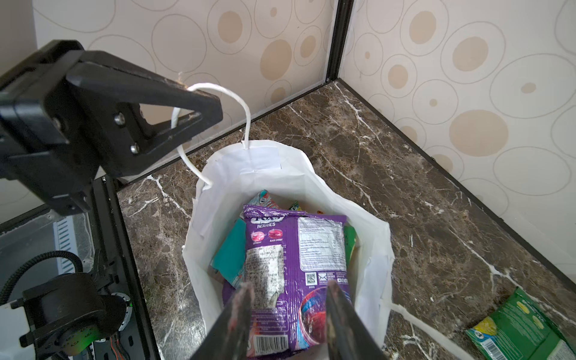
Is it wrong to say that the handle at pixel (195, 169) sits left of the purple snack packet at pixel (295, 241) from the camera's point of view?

no

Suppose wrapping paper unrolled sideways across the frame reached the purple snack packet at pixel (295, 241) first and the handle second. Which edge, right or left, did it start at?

right

